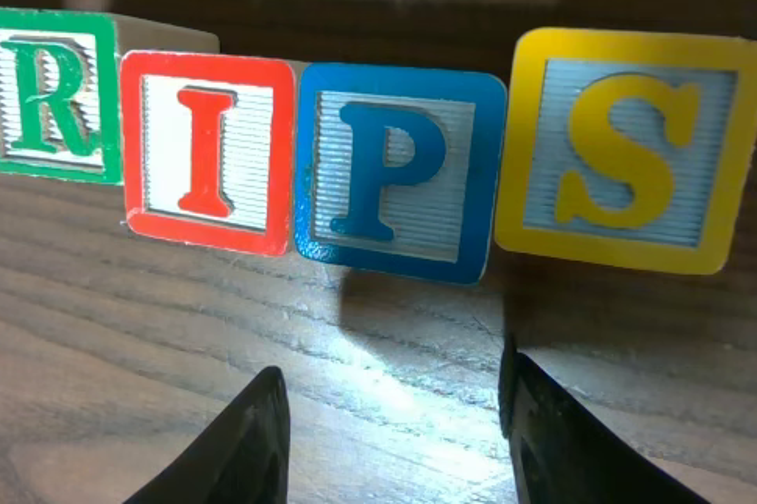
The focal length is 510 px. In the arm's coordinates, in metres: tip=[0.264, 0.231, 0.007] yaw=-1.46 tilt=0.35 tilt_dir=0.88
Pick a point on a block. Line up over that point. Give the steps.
Block: pixel (636, 105)
Going straight down, the gripper lands at: (405, 361)
Gap right in the picture ≈ 0.036 m
Gap up in the picture ≈ 0.054 m
Picture right, in the arm's axes = (cos(yaw), sin(yaw)) = (cos(-1.46), sin(-1.46)) = (0.111, -0.994)
Picture up, in the arm's axes = (-sin(yaw), cos(yaw)) = (0.994, 0.111)
Move = gap right × picture right + gap up × picture up = 0.036 × (0.111, -0.994) + 0.054 × (0.994, 0.111) = (0.058, -0.030) m
Target = tip + move = (0.264, 0.231) + (0.058, -0.030) = (0.322, 0.201) m
Distance to move = √(0.058² + (-0.030)²) = 0.065 m
Lined up to begin with (within 0.02 m)? 0.065 ≥ 0.02, so no
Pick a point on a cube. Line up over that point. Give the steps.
Cube: pixel (47, 52)
Going straight down, the gripper lands at: (405, 361)
Gap right in the picture ≈ -0.053 m
Gap up in the picture ≈ 0.063 m
Picture right, in the arm's axes = (cos(yaw), sin(yaw)) = (cos(-1.46), sin(-1.46)) = (0.111, -0.994)
Picture up, in the arm's axes = (-sin(yaw), cos(yaw)) = (0.994, 0.111)
Move = gap right × picture right + gap up × picture up = -0.053 × (0.111, -0.994) + 0.063 × (0.994, 0.111) = (0.057, 0.060) m
Target = tip + move = (0.264, 0.231) + (0.057, 0.060) = (0.321, 0.291) m
Distance to move = √(0.057² + 0.060²) = 0.083 m
Lined up to begin with (within 0.02 m)? 0.083 ≥ 0.02, so no
